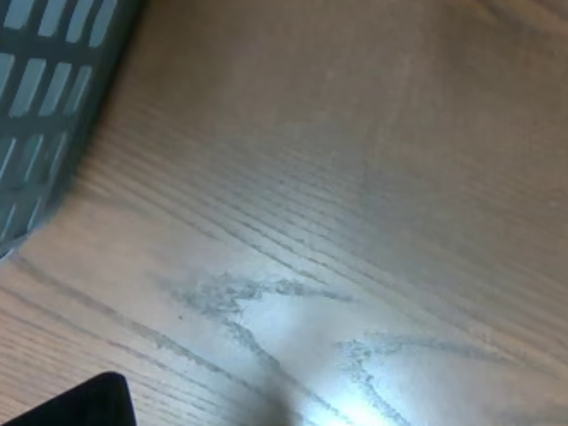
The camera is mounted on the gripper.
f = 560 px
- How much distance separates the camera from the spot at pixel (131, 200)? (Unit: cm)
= 36.3
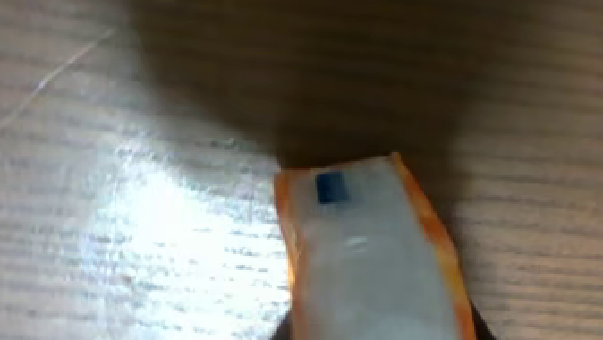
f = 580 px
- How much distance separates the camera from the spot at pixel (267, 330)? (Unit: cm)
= 12.7
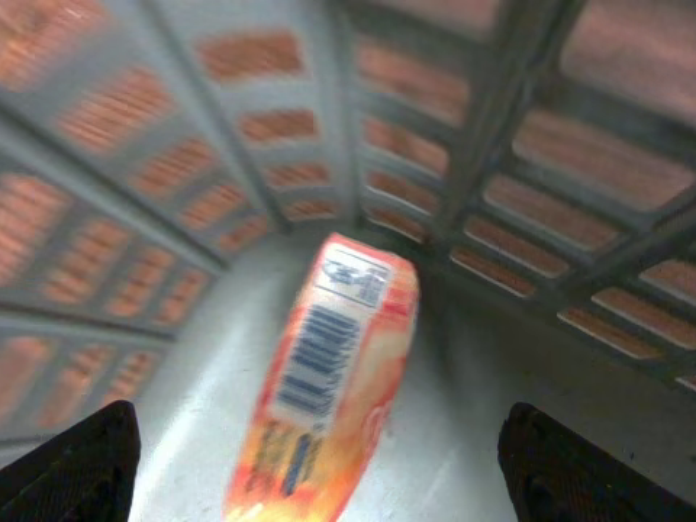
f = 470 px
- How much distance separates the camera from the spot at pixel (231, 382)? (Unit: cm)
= 16.6
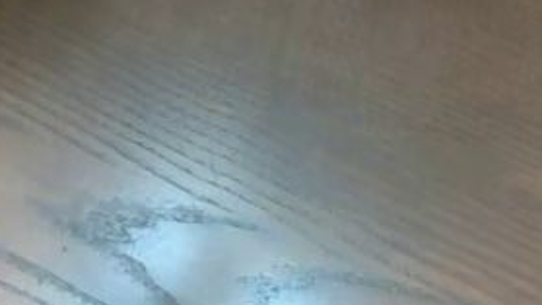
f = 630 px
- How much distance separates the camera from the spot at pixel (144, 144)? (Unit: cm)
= 34.0
